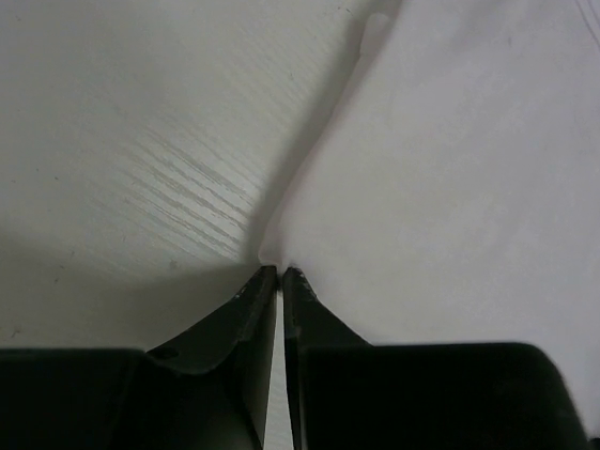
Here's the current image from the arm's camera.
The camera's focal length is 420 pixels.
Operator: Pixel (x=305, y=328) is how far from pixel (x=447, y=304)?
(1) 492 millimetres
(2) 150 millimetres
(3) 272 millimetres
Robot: (2) 150 millimetres
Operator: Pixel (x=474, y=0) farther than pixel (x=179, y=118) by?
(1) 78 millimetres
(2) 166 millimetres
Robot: (1) 78 millimetres
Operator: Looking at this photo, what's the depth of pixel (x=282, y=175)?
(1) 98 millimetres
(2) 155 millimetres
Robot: (2) 155 millimetres
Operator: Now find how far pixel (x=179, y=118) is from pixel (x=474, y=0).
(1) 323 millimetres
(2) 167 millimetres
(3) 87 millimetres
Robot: (2) 167 millimetres
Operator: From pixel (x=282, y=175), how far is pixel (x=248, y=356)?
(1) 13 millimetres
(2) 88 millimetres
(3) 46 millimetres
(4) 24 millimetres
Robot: (2) 88 millimetres
